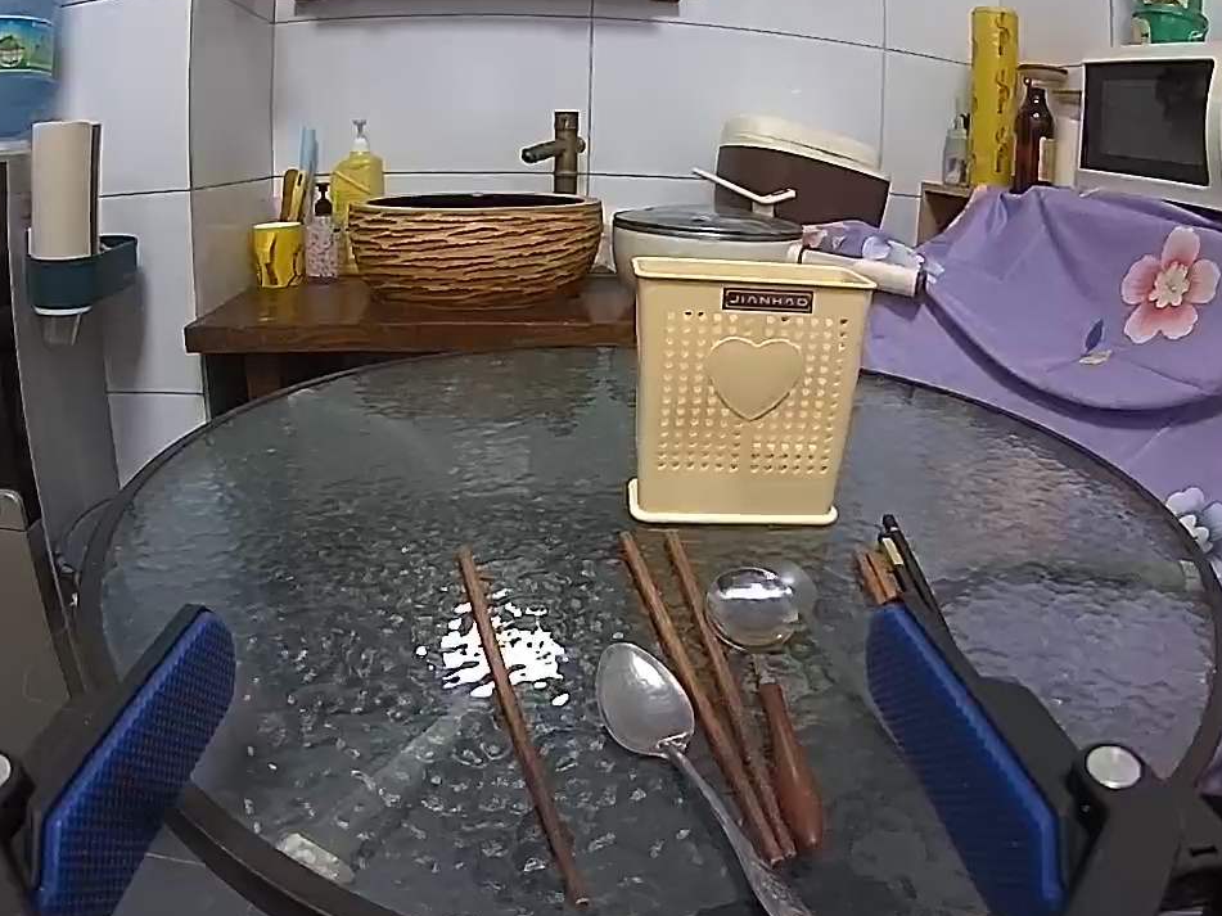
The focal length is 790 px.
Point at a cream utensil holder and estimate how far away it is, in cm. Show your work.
Location: (751, 351)
Edge pixels: (639, 389), (853, 394)
Apparent size = √((853 - 639)² + (394 - 389)²) = 214 px
Actual size ≈ 13.3 cm
Depth = focal length · actual size / apparent size = 790 · 13.3 / 214 = 49.1 cm
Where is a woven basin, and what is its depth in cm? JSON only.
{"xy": [451, 247], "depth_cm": 104.5}
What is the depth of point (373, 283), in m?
1.138
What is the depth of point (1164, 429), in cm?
71.3
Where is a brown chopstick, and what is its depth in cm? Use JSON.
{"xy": [636, 565], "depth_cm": 43.1}
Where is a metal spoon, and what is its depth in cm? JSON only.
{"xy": [644, 704], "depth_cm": 29.8}
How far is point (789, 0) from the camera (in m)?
1.381
